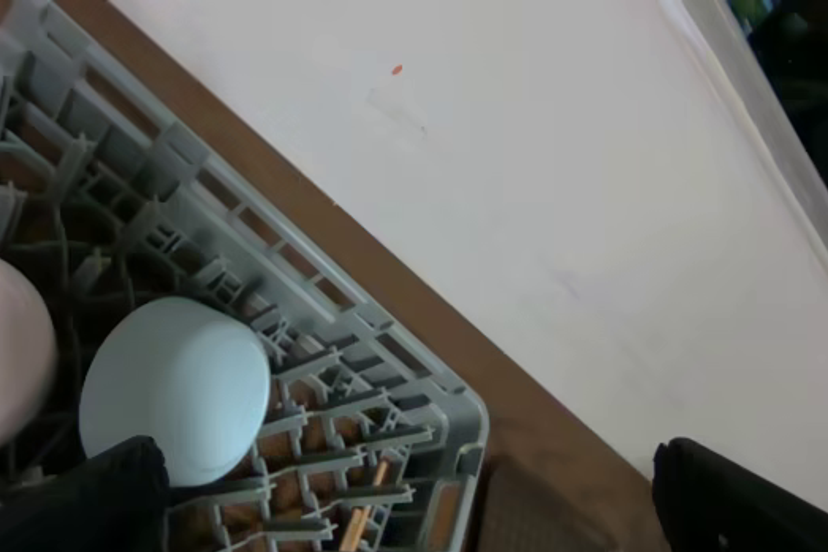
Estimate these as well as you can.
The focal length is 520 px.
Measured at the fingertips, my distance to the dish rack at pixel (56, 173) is 35.7 cm.
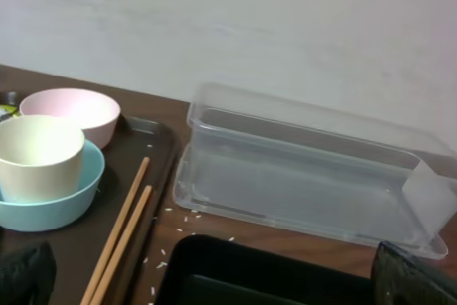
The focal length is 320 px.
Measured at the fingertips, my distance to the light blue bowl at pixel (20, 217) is 24.3 cm.
